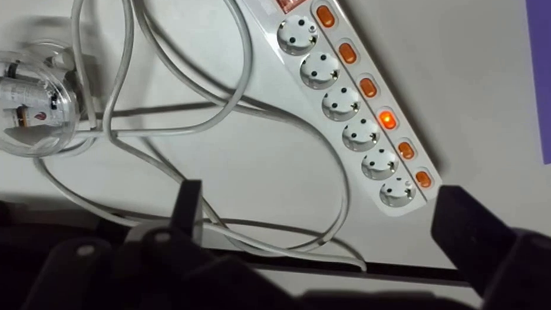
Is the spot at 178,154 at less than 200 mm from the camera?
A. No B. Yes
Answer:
A. No
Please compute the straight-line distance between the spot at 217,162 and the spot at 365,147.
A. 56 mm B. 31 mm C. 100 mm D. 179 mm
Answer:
D. 179 mm
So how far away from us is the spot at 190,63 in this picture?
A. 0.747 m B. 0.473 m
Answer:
B. 0.473 m
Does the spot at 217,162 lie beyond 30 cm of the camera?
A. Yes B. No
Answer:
A. Yes
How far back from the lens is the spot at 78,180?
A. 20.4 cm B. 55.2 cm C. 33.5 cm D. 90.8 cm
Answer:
B. 55.2 cm
